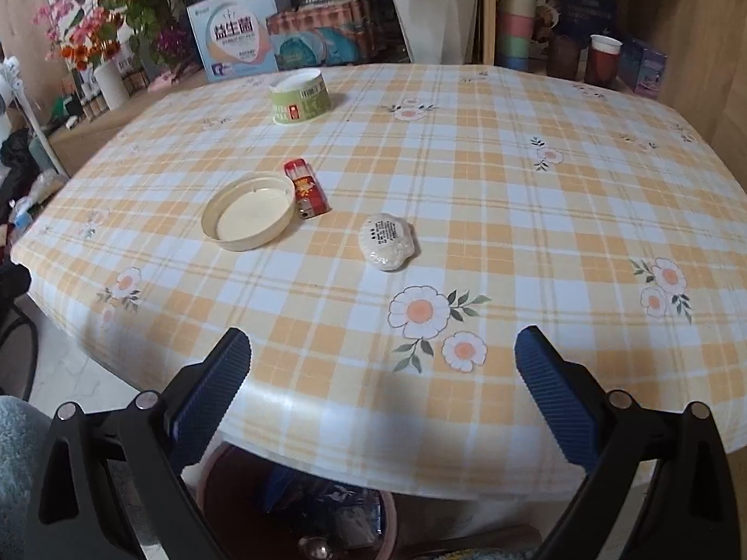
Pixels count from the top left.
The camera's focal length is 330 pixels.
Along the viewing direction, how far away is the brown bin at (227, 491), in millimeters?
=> That's 336 mm.
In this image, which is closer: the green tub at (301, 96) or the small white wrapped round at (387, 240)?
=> It's the small white wrapped round.
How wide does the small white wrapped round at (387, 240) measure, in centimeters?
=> My estimate is 4.0 cm.
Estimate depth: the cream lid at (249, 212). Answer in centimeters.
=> Approximately 29.0 cm.
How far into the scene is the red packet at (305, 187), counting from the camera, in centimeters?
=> Depth: 28.9 cm.
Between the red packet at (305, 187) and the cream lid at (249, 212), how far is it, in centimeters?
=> I get 5.9 cm.
